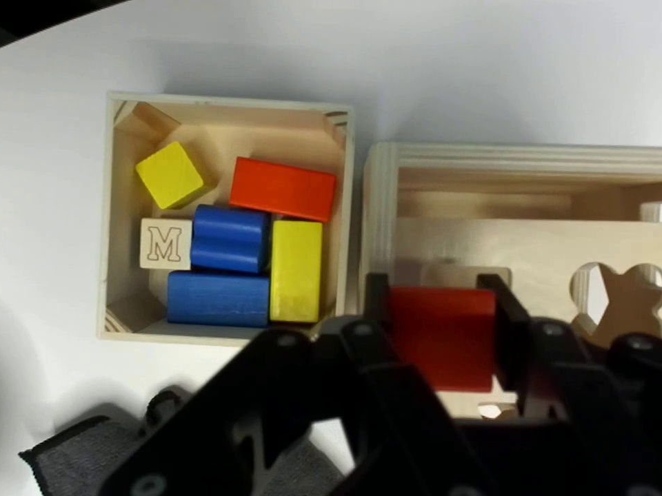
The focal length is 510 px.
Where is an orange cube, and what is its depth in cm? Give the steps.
Position in the image: (443, 345)
Opposite edges: (441, 288), (441, 391)
Size in pixels = 391 - 288 = 103 px
Real size ~ 3.0 cm
Distance = focal length * real size / size in pixels = 510 * 3.0 / 103 = 14.9 cm
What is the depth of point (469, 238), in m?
0.20
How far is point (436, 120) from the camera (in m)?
0.33
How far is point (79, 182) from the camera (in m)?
0.33
